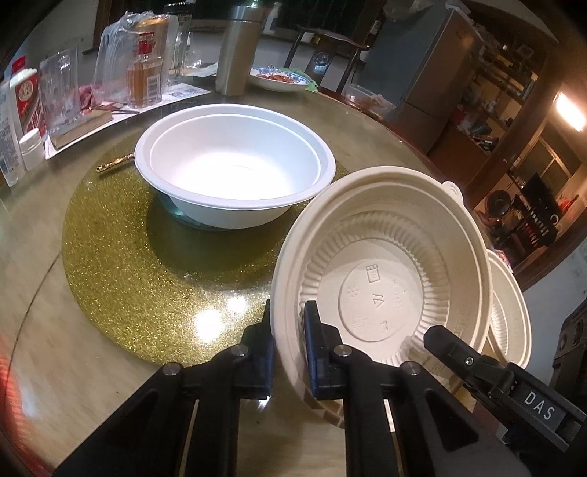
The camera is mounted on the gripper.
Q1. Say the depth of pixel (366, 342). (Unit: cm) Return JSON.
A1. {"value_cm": 13.4}

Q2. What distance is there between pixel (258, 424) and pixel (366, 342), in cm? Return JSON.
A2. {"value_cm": 9.3}

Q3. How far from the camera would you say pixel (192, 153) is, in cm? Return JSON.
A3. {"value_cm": 17.7}

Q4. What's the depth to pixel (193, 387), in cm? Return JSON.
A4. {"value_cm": 6.0}

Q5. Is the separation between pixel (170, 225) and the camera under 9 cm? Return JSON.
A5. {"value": false}

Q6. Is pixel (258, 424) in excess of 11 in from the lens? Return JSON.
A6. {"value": false}

